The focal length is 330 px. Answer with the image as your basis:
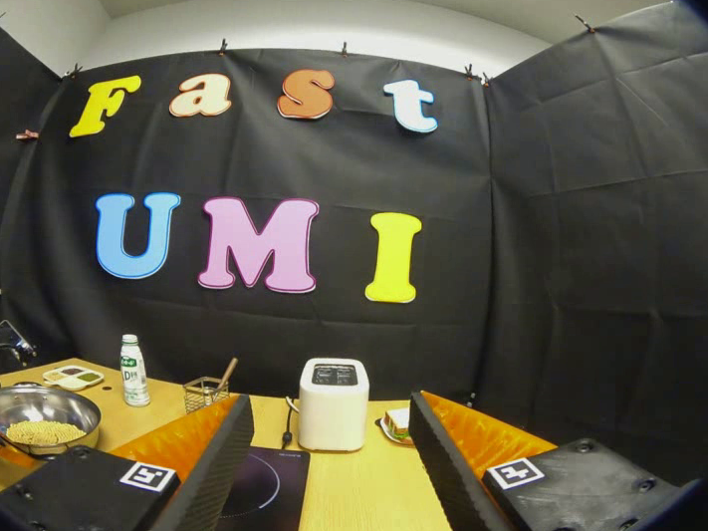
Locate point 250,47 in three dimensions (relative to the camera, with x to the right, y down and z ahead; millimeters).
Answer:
(-444, -1114, 1063)

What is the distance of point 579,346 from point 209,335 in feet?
3.638

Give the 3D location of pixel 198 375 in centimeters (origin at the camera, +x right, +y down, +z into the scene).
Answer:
(-49.6, 41.0, 89.3)

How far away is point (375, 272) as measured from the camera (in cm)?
99.9

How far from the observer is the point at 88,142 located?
813 mm

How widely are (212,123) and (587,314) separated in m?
1.376

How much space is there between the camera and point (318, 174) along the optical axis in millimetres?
988

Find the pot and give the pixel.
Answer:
[40,422]

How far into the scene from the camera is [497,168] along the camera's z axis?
106.3cm

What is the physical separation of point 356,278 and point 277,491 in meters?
0.735

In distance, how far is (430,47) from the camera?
1.236m

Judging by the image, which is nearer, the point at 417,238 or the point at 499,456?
the point at 499,456

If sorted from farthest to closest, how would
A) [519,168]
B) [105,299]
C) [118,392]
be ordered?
[519,168], [105,299], [118,392]

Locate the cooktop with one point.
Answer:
[259, 507]

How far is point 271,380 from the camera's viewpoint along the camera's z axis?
0.934 metres

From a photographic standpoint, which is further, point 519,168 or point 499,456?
point 519,168

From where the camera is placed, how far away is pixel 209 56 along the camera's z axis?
93.4cm

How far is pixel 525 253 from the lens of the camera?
0.947 meters

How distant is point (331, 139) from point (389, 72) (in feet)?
1.530
